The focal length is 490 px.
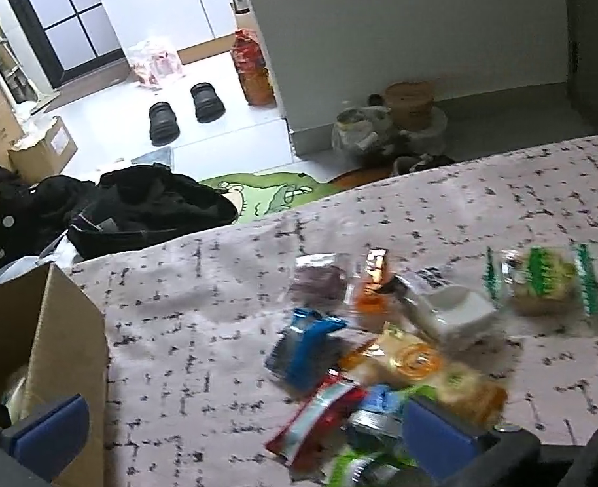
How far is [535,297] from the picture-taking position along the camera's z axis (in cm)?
30.3

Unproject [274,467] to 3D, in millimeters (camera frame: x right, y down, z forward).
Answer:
(-13, 141, 285)

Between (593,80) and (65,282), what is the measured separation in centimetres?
141.2

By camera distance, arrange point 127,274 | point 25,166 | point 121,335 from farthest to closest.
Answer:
point 25,166 → point 127,274 → point 121,335

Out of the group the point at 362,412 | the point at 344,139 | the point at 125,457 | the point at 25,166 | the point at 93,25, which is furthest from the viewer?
the point at 93,25

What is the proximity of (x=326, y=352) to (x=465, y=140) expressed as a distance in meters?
1.078

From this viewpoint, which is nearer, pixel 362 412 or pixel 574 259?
pixel 362 412

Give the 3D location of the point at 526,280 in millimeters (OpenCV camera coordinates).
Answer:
(158, 23, 311)

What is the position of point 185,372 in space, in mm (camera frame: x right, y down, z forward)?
(-87, 99, 361)

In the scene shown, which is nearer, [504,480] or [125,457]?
[504,480]

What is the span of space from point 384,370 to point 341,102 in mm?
1153

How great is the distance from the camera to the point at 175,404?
1.112 ft

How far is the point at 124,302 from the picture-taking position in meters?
0.437

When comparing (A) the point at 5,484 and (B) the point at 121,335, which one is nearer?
(A) the point at 5,484

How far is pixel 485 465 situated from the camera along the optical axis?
74 millimetres

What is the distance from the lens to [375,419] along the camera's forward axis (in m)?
0.264

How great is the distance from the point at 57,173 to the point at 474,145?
150.6 centimetres

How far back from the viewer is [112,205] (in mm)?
1032

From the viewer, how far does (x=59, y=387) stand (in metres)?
0.282

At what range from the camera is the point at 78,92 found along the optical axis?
2611 millimetres

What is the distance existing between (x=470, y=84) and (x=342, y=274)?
1161mm

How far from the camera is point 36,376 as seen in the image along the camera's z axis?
0.264 metres

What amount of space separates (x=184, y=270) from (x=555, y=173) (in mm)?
360
